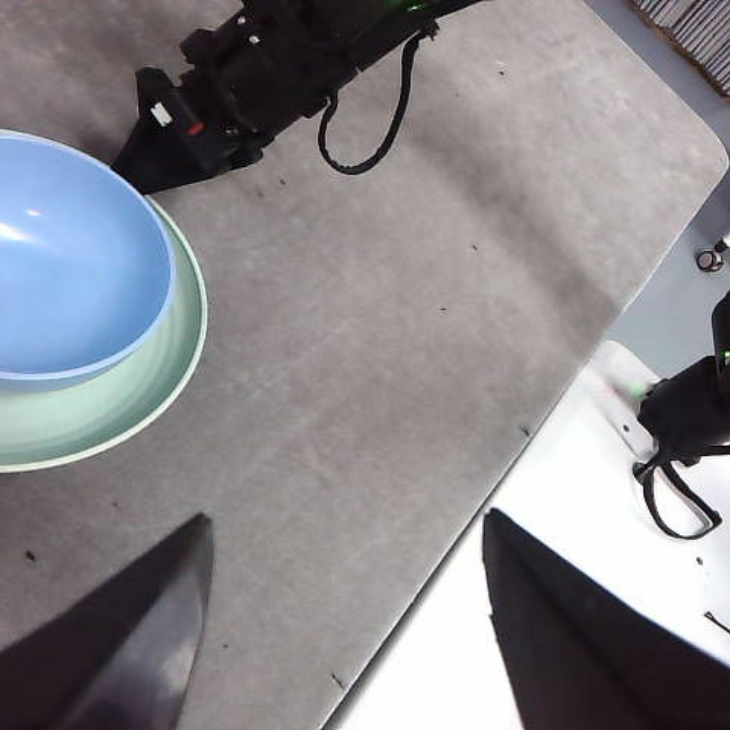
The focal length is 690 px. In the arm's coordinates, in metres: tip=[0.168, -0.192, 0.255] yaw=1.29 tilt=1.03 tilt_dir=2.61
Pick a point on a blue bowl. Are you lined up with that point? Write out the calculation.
Blue bowl: at (12, 259)
Spot straight below the gripper: (149, 726)
Error right in the image ≈ -0.109 m
Error up in the image ≈ 0.208 m
Image right, in the arm's axes = (cos(yaw), sin(yaw)) = (cos(1.29), sin(1.29)) = (0.277, 0.961)
Image up, in the arm's axes = (-sin(yaw), cos(yaw)) = (-0.961, 0.277)
Move = error right · image right + error up · image up = -0.109 · (0.277, 0.961) + 0.208 · (-0.961, 0.277) = (-0.230, -0.047) m
Target = tip + move = (0.168, -0.192) + (-0.230, -0.047) = (-0.062, -0.239) m
Length of the move = √((-0.230)² + (-0.047)²) = 0.235 m
Lined up (within 0.02 m)? 0.235 ≥ 0.02, so no
